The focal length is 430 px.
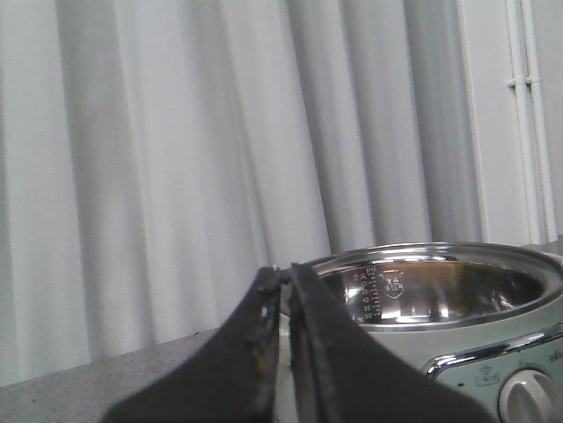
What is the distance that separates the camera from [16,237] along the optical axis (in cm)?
62.4

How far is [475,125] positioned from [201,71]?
60.1 centimetres

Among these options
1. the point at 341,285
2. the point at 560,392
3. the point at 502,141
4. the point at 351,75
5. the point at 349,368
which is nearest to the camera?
the point at 349,368

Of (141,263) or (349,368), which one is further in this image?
(141,263)

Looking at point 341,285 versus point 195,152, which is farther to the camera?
point 195,152

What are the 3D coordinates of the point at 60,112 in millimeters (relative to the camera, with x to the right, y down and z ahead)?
(-326, -120, 643)

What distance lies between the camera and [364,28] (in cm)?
85.6

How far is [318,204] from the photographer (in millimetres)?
767

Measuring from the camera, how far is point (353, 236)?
82.0 centimetres

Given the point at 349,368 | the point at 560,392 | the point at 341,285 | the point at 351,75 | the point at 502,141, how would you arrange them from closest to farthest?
1. the point at 349,368
2. the point at 560,392
3. the point at 341,285
4. the point at 351,75
5. the point at 502,141

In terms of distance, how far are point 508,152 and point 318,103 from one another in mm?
462

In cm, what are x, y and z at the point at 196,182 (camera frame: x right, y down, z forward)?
(-13.8, -1.8, 69.8)

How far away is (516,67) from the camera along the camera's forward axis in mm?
960

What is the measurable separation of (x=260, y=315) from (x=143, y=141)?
655 mm

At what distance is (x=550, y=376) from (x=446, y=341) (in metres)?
0.074

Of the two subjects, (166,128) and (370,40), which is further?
(370,40)

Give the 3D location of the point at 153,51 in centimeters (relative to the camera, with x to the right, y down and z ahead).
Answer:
(-20.1, -22.2, 68.3)

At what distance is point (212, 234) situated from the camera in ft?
2.308

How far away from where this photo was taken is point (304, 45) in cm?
81.0

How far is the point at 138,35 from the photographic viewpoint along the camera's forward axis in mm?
682

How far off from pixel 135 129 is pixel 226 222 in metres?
0.208

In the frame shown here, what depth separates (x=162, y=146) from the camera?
0.691 m

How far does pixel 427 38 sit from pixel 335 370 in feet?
3.199
